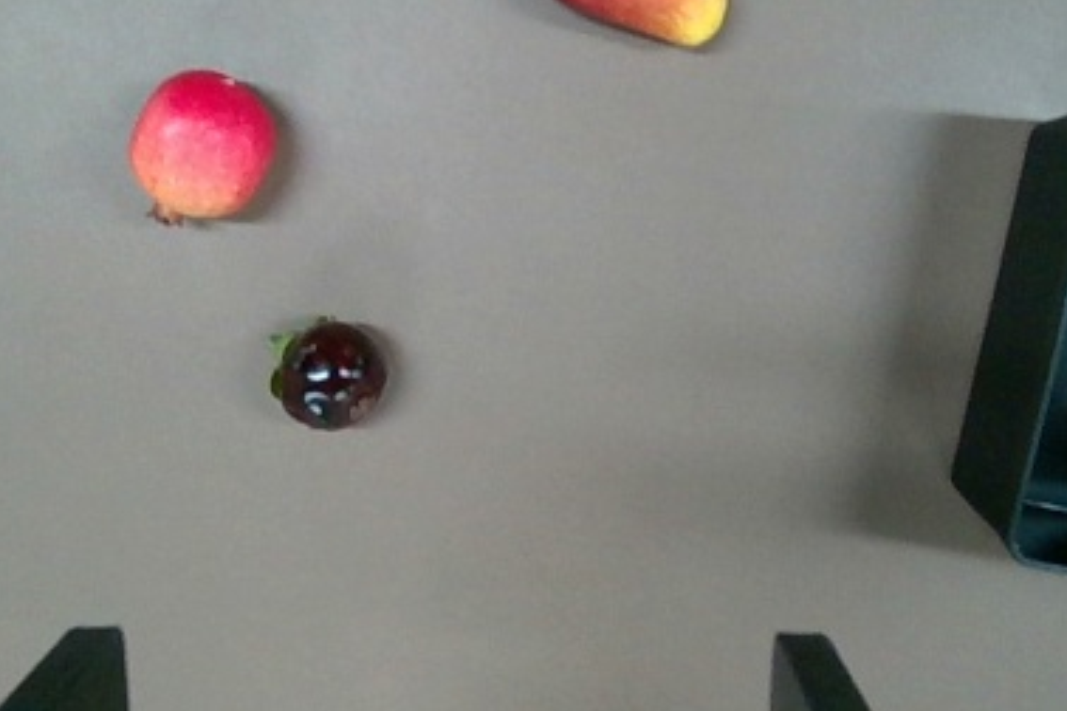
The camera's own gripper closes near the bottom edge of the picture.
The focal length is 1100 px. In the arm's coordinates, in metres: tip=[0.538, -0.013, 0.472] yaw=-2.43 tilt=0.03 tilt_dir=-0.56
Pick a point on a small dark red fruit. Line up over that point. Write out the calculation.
Small dark red fruit: pixel (328, 379)
Spot straight below the gripper: (509, 339)
Error right in the image: about -0.097 m
Error up in the image: about -0.015 m
Image right, in the arm's axes = (cos(yaw), sin(yaw)) = (cos(-2.43), sin(-2.43)) = (-0.757, -0.653)
Image up, in the arm's axes = (-sin(yaw), cos(yaw)) = (0.653, -0.757)
Move = error right * image right + error up * image up = -0.097 * (-0.757, -0.653) + (-0.015) * (0.653, -0.757) = (0.064, 0.075) m
Goal = tip + move = (0.538, -0.013) + (0.064, 0.075) = (0.602, 0.062) m
Distance to move = sqrt(0.064^2 + 0.075^2) = 0.099 m
Lined up before the move (within 0.02 m)? 0.099 >= 0.02, so no
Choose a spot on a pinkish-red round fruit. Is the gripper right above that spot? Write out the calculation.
Pinkish-red round fruit: pixel (204, 136)
Spot straight below the gripper: (509, 339)
Error right in the image: about -0.155 m
Error up in the image: about 0.115 m
Image right, in the arm's axes = (cos(yaw), sin(yaw)) = (cos(-2.43), sin(-2.43)) = (-0.757, -0.653)
Image up, in the arm's axes = (-sin(yaw), cos(yaw)) = (0.653, -0.757)
Move = error right * image right + error up * image up = -0.155 * (-0.757, -0.653) + 0.115 * (0.653, -0.757) = (0.192, 0.014) m
Goal = tip + move = (0.538, -0.013) + (0.192, 0.014) = (0.730, 0.001) m
Distance to move = sqrt(0.192^2 + 0.014^2) = 0.193 m
Lined up (within 0.02 m)? 0.193 >= 0.02, so no
